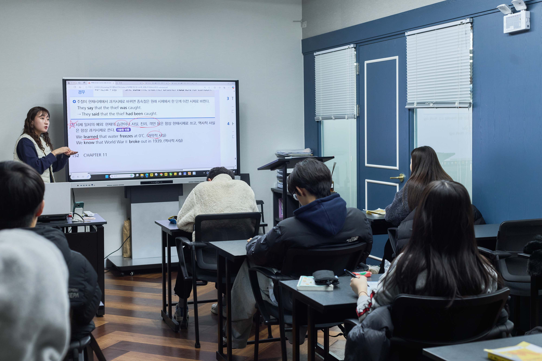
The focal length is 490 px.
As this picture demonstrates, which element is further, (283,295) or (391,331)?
(283,295)

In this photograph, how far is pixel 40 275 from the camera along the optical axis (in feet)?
2.91

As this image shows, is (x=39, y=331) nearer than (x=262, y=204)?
Yes

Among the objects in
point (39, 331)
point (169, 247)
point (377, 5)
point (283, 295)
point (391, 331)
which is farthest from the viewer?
point (377, 5)

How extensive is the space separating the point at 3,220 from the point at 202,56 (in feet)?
14.2

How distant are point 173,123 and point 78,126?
92 centimetres

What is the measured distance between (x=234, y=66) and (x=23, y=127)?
2.32 meters

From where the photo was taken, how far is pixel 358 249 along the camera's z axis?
2281mm

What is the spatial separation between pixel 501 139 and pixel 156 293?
306 cm

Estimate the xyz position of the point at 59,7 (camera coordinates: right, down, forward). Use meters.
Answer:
(-2.10, -1.72, 4.91)

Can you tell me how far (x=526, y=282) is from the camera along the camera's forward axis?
9.11 ft

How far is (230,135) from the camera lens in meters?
5.38

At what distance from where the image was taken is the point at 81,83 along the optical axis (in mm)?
4789

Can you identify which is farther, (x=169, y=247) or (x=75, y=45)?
(x=75, y=45)

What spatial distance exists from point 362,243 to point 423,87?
2324 mm

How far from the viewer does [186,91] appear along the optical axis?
5168 millimetres

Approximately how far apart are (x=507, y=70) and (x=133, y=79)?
340cm

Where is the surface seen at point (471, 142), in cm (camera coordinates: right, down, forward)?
(155, -29, 381)

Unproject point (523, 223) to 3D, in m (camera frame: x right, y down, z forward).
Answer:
(1.41, 0.24, 2.77)

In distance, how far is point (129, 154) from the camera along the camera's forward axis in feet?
16.4

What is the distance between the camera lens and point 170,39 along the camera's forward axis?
5.38m

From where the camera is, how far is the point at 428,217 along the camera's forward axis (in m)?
1.52

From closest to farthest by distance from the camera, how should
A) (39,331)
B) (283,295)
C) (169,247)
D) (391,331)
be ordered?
(39,331) < (391,331) < (283,295) < (169,247)
